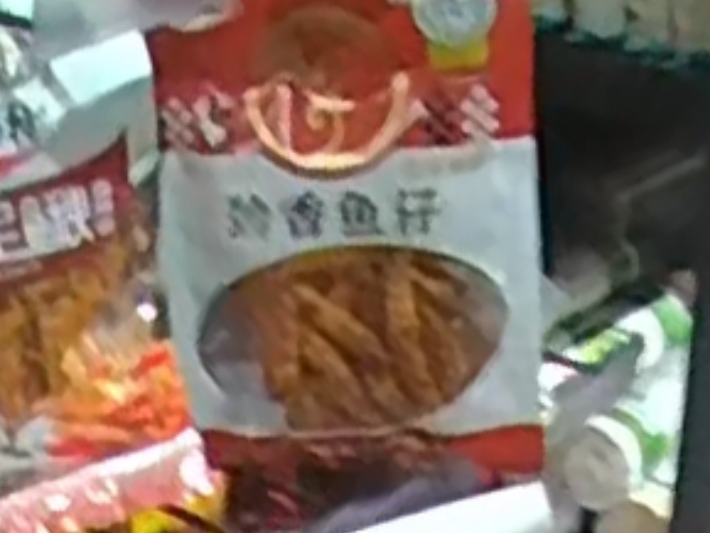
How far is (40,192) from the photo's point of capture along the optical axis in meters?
0.70

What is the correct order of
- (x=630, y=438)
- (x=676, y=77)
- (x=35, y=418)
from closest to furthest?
(x=35, y=418)
(x=676, y=77)
(x=630, y=438)

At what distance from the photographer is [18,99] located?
700 mm

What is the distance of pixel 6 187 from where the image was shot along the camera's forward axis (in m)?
0.70

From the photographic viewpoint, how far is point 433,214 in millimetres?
777

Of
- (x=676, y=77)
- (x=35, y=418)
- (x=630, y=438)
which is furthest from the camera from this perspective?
(x=630, y=438)

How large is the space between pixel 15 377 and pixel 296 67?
0.633 feet

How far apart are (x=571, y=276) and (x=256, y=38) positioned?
21.54 inches

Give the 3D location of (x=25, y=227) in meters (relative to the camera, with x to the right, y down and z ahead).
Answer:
(-0.142, -0.017, 0.704)

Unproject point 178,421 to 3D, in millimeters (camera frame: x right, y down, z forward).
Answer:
(-86, 75, 788)

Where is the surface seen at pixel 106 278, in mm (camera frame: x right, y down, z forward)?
(-114, 6, 750)

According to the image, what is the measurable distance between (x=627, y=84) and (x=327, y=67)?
0.33 metres

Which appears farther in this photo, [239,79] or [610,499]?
[610,499]

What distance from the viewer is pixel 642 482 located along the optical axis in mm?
1092

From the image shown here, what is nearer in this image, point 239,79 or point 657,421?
point 239,79

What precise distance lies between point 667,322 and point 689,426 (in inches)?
7.52

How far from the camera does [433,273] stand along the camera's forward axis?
797 mm

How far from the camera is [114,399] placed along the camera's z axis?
29.33 inches

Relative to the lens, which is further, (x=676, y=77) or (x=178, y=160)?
(x=676, y=77)

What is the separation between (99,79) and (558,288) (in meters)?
0.59

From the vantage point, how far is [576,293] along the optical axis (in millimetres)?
1249

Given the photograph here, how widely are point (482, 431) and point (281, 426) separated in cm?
10.5

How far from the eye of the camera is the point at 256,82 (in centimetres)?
77.1
